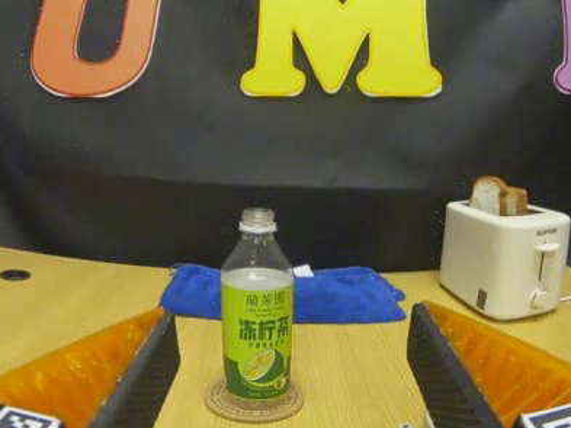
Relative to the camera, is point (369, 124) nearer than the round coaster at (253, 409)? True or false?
False
